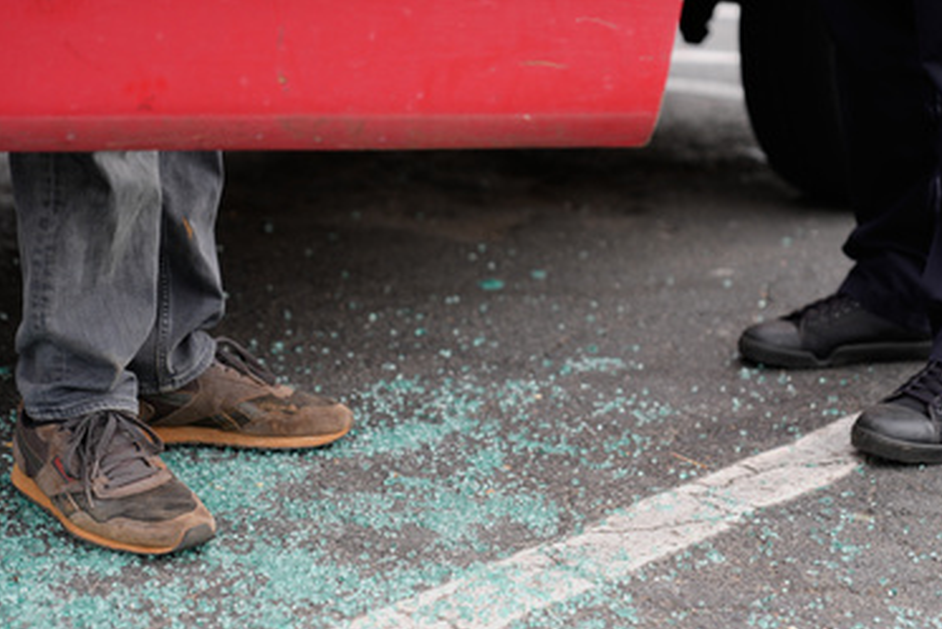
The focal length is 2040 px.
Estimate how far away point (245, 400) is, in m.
2.455
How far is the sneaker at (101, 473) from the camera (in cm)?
223.5
